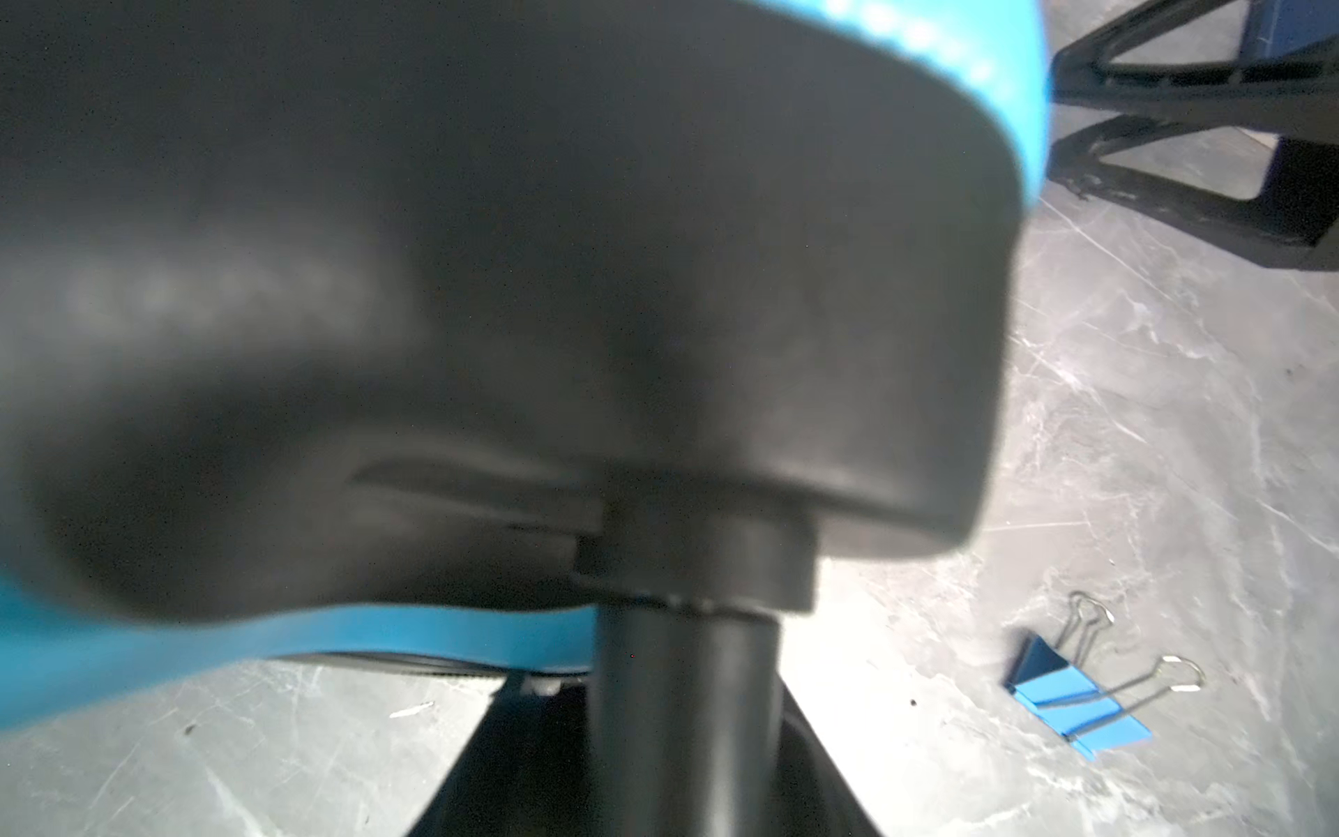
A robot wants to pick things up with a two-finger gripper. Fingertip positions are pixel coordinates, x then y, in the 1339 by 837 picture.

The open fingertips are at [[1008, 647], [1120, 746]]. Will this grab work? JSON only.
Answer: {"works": true}

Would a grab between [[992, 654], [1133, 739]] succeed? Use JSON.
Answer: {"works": true}

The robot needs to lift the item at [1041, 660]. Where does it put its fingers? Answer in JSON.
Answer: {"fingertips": [[995, 636], [1127, 765]]}

